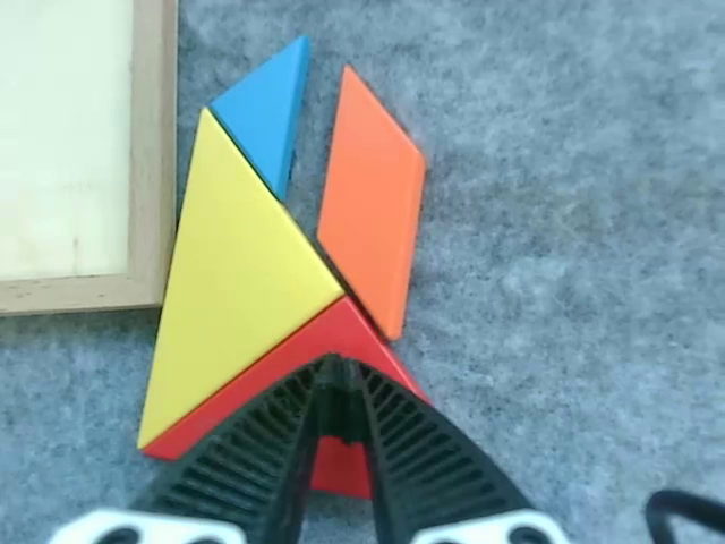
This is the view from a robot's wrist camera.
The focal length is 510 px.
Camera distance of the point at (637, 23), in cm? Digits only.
13.4

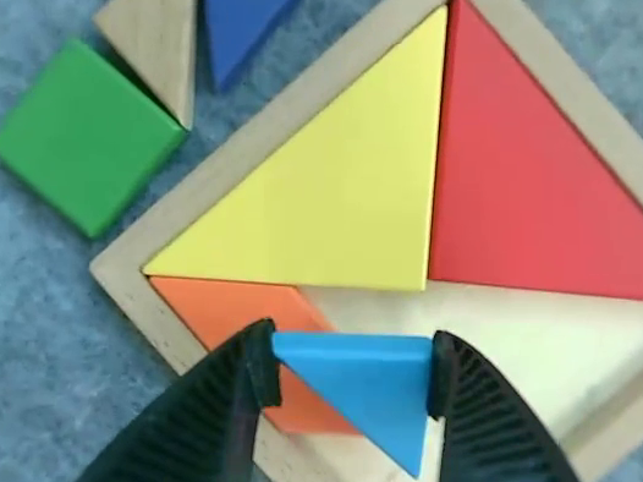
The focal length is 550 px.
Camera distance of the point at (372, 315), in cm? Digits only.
13.6

